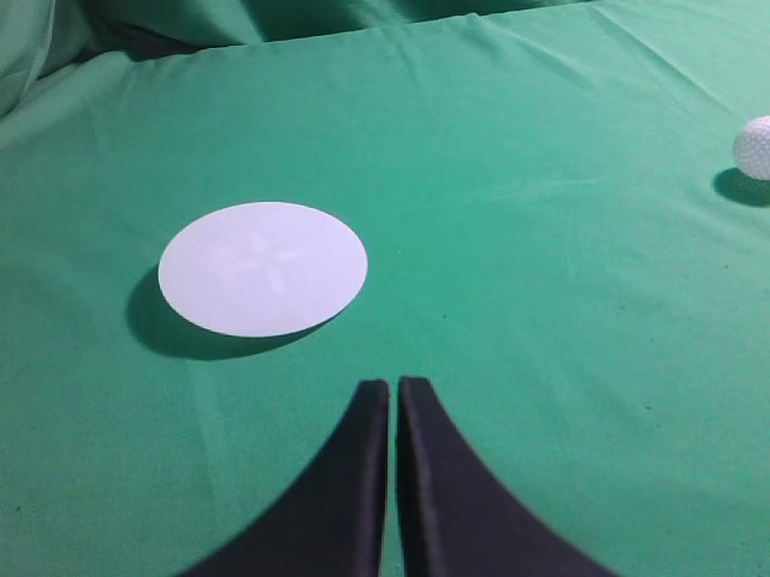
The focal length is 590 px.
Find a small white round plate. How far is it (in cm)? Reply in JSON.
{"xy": [258, 269], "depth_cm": 33.8}
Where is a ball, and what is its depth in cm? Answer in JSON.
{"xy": [752, 143], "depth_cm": 35.5}
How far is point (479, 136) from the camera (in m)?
0.458
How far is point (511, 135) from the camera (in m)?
0.455
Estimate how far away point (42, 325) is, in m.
0.323
